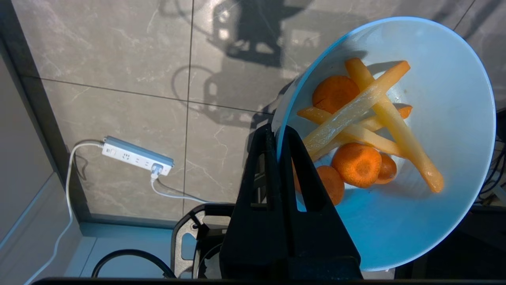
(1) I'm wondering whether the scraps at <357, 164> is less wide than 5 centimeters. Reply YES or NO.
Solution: YES
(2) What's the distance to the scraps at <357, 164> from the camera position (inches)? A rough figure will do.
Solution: Depth: 6 inches.
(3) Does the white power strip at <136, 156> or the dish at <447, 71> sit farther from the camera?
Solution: The white power strip is the farther one.
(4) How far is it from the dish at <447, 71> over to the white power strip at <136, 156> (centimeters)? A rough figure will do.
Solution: Roughly 81 centimeters.
